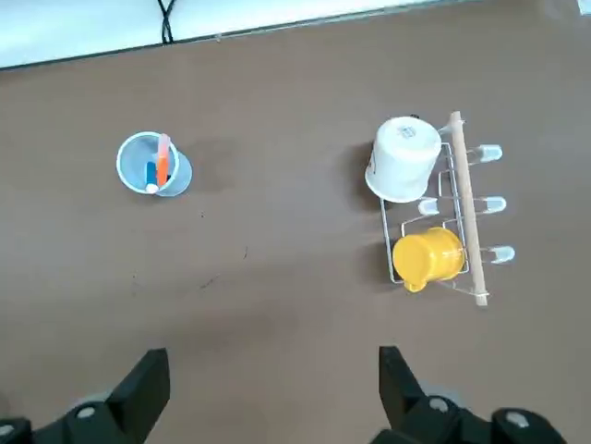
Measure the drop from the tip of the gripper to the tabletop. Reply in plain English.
I'd estimate 46.1 cm.
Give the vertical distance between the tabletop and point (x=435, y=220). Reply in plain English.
It's 0.0 cm up.
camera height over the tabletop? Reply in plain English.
It's 61.7 cm up.
